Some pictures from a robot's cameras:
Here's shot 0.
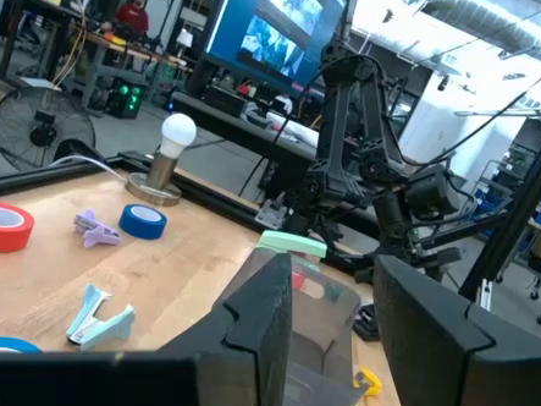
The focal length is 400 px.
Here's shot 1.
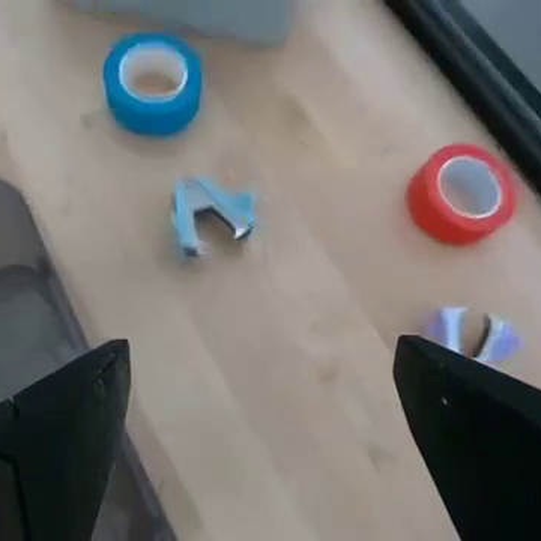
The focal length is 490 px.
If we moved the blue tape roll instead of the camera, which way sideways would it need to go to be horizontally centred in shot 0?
Right
